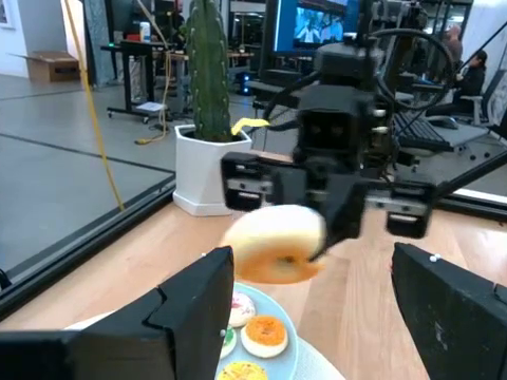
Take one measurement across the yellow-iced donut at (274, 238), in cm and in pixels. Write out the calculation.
Actual size ~ 5.1 cm
Edge pixels: (272, 206), (272, 283)
Size in the image = 283 - 206 = 77 px
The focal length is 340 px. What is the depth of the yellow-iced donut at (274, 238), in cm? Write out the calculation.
Distance = focal length * actual size / size in the image = 340 * 5.1 / 77 = 22.5 cm
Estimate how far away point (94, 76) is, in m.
4.822
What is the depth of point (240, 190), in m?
0.316
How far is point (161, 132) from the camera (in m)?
3.883
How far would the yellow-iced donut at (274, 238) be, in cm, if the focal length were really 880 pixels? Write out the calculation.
Distance = focal length * actual size / size in the image = 880 * 5.1 / 77 = 58.3 cm
